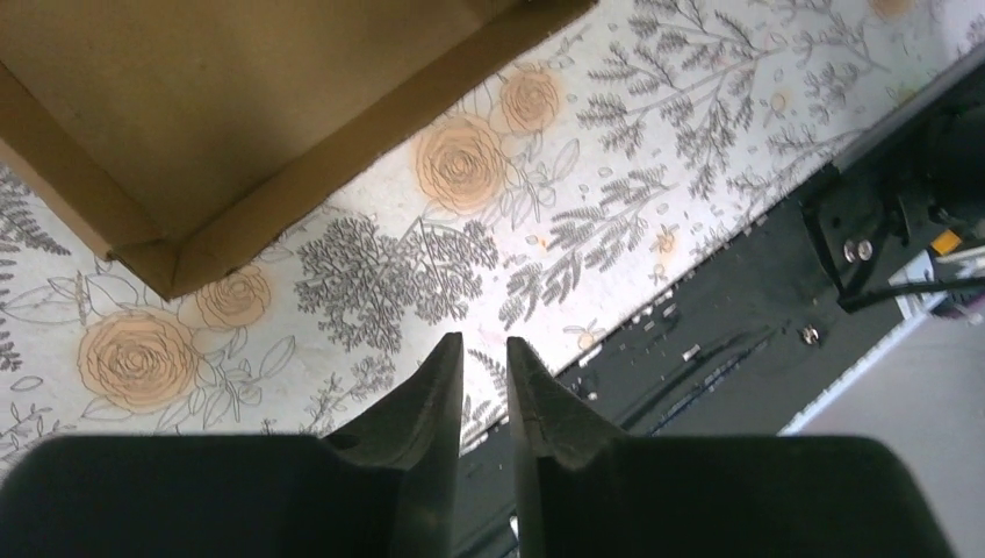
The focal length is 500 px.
How far is the box located at <196, 113> laterally from where the fingertips are? About 10.7 cm to the left.
